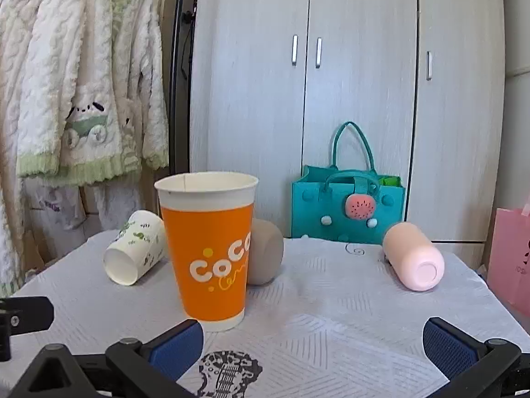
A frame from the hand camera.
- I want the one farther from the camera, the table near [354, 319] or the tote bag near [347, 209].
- The tote bag lies farther out.
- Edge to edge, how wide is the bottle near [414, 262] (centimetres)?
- I'd estimate 5.9 cm.
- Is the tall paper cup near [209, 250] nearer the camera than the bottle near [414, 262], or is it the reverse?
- That's the tall paper cup.
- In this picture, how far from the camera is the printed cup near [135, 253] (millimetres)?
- Close to 351 mm.
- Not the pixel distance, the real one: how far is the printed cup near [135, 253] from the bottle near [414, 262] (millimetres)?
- Estimated: 317 mm.
